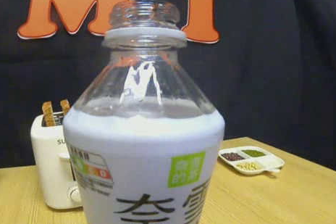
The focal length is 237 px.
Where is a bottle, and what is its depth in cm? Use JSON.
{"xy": [143, 188], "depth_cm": 7.2}
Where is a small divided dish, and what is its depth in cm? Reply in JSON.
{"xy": [251, 159], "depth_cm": 55.2}
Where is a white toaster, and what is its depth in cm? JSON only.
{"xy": [53, 170], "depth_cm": 34.6}
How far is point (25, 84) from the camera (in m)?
0.569
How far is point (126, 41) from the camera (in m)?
0.077
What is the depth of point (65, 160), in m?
0.345
